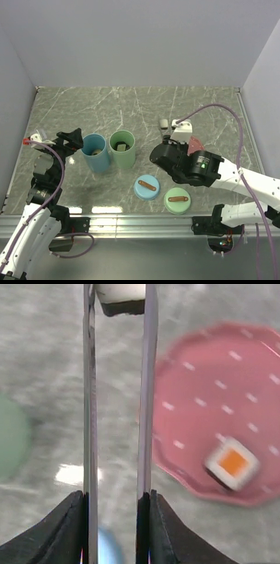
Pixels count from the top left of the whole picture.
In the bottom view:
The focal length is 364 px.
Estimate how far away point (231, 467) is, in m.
0.353
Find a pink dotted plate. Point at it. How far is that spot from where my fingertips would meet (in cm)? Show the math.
Where the fingertips would meet: pixel (115, 501), depth ≈ 14.9 cm
Pink dotted plate: pixel (269, 376), depth ≈ 39.0 cm
Ahead = object depth − fingertip depth = 39.0 − 14.9 = 24.1 cm
Right of the fingertips ≈ 15.8 cm
Down from the fingertips ≈ -10.5 cm
Straight-line distance = √(ahead² + right² + down²) = √(24.1² + 15.8² + (-10.5)²) = 30.7 cm
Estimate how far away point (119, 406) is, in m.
0.406
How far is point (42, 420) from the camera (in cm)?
41.0
